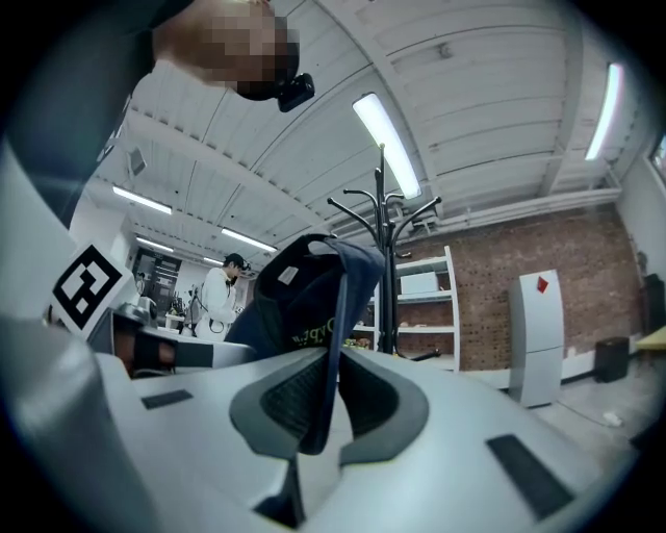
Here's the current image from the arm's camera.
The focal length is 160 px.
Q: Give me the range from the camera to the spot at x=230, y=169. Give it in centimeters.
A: 155.0
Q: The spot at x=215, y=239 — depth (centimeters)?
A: 356.9
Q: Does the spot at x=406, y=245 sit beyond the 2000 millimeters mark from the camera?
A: Yes
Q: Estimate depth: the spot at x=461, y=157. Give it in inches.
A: 52.1
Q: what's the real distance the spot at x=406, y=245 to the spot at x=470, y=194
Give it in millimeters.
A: 1367
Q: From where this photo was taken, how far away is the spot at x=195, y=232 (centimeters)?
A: 317.8
